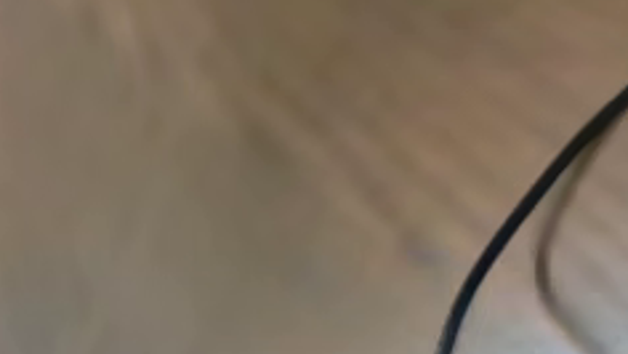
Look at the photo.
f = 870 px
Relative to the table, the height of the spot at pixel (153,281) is 0 mm.
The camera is 227 mm above the table.
